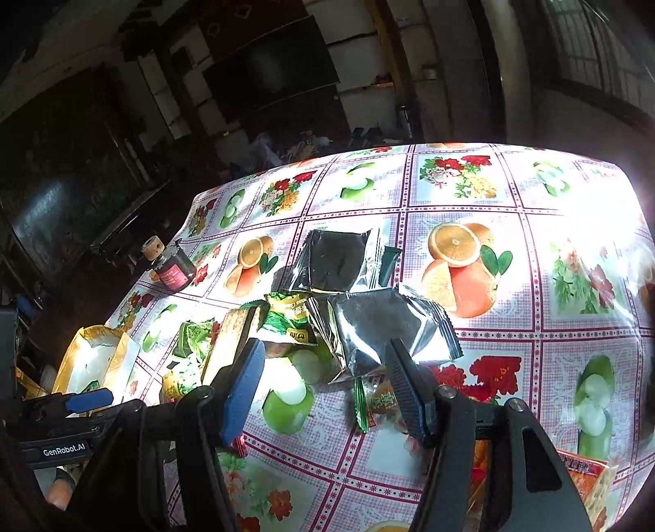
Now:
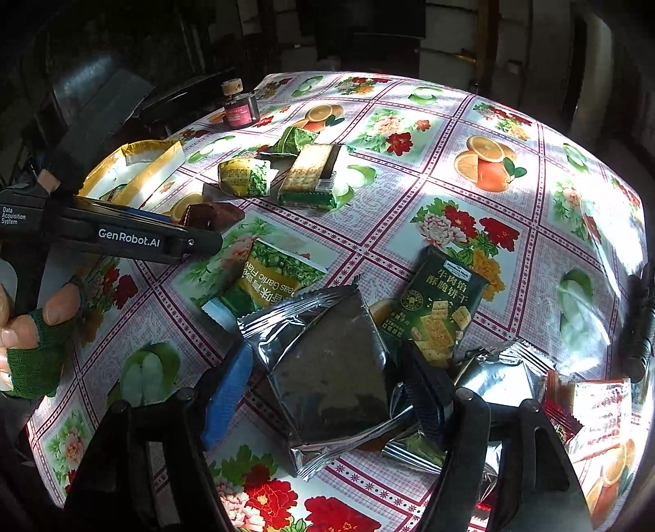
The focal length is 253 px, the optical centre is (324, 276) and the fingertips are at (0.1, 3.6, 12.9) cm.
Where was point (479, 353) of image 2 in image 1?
out of view
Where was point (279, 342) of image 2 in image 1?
out of view
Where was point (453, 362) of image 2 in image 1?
out of view
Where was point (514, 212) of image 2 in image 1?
[510, 331]
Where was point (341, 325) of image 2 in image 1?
out of view
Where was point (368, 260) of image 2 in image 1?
[348, 488]
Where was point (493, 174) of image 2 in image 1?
[473, 284]
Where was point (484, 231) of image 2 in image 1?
[478, 383]
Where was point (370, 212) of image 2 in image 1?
[337, 422]
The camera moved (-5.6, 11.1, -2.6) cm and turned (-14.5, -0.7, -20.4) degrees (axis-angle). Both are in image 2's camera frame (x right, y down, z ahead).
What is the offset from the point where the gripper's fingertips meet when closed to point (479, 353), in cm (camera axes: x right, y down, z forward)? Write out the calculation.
Same point in image 1: out of view, so can't triangulate
Depth by eye ~ 11.2 cm
Right of the camera ~ 8.3 cm
Down from the camera ~ 4.1 cm
Offset = (right, down, depth) - fingertips = (8.3, 4.1, 11.2) - (0.1, 3.6, 12.9) = (8.2, 0.5, -1.7) cm
Between the fingers? no
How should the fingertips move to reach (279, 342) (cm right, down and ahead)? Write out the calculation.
Same point in image 1: out of view, so can't triangulate
Depth by eye ~ 11.3 cm
Right of the camera ~ -2.1 cm
Down from the camera ~ 3.1 cm
Offset = (right, down, depth) - fingertips = (-2.1, 3.1, 11.3) - (0.1, 3.6, 12.9) = (-2.2, -0.5, -1.6) cm
Between the fingers? maybe
